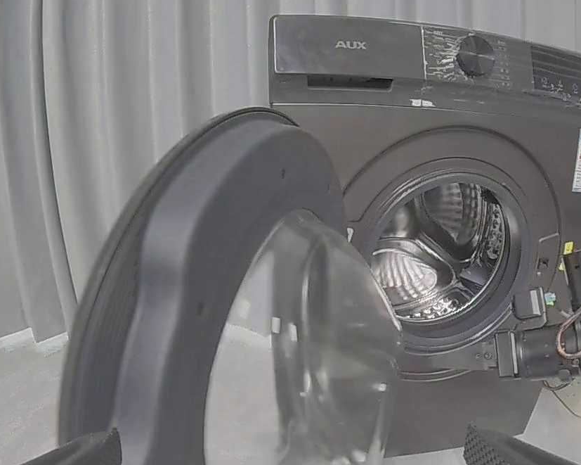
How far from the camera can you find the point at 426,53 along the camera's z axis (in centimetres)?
48.3

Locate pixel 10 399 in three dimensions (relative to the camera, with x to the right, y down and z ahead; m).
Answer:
(-0.818, 0.481, 0.838)

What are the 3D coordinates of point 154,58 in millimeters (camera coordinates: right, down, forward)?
(-376, -491, 935)

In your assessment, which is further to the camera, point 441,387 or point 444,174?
point 441,387

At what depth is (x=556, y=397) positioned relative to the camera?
0.86 meters

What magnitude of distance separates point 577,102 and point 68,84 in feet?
3.96

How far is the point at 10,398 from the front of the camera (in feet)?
2.76

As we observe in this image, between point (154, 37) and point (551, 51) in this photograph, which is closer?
point (551, 51)

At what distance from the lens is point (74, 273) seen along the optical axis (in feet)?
3.44

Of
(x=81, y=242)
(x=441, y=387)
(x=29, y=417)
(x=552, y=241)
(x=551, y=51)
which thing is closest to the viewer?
(x=551, y=51)

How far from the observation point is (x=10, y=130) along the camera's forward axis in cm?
92.1

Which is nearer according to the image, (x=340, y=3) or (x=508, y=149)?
(x=508, y=149)

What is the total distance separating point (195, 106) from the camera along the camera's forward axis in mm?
996

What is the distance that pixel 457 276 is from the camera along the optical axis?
2.687 ft

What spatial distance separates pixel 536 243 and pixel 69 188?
118.5cm

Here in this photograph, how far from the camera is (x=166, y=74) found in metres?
0.95

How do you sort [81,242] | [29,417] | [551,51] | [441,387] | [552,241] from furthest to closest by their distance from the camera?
[81,242]
[29,417]
[441,387]
[552,241]
[551,51]

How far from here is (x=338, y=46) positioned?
0.48 m

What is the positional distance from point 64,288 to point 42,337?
25.4 centimetres

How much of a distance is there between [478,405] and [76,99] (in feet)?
4.26

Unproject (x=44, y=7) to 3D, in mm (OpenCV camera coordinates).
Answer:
(-690, -647, 819)

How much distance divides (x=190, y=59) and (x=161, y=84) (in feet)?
0.35

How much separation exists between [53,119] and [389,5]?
1.00 metres
